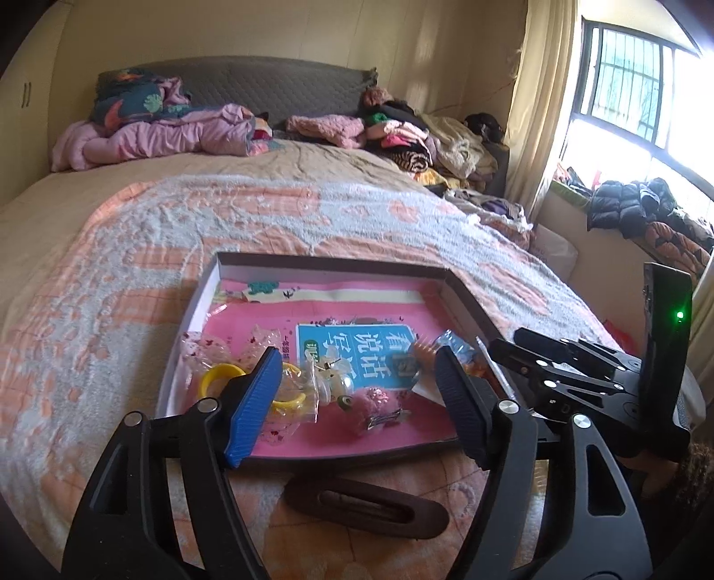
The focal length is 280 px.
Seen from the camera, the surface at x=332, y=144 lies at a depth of one hundred forty-four centimetres.
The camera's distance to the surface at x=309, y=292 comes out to thirty-one centimetres.
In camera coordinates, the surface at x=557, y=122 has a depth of one hundred twelve centimetres.
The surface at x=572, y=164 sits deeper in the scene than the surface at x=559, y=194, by twenty-four centimetres.
